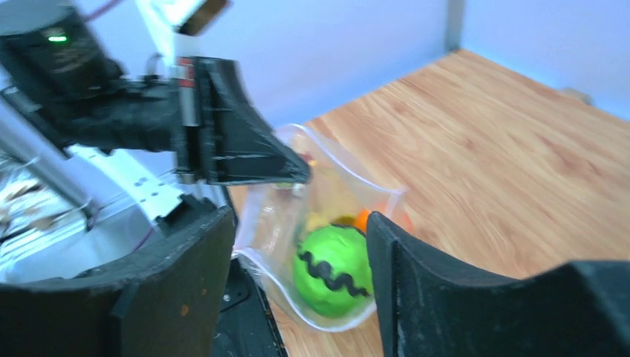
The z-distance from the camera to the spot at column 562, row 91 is 657 mm.
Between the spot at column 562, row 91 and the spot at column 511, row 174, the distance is 269 mm.
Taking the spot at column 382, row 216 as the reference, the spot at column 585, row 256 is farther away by 304 mm.
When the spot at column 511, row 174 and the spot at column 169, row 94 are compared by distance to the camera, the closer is the spot at column 169, row 94.
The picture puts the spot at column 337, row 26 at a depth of 719 mm.
